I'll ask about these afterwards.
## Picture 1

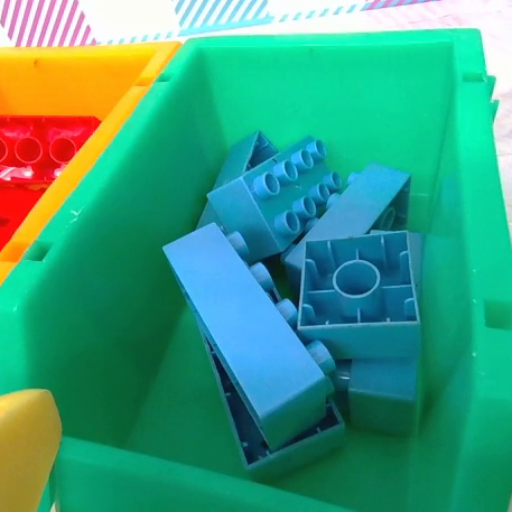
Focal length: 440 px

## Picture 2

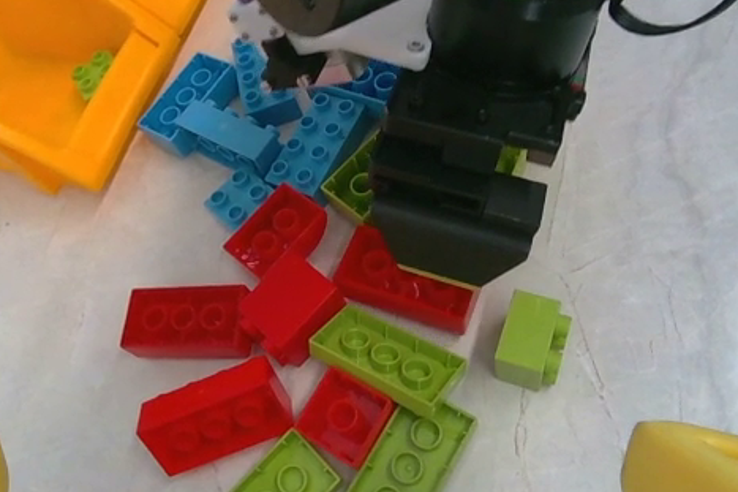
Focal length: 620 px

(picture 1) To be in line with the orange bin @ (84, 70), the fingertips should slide 0.088 m to the left.
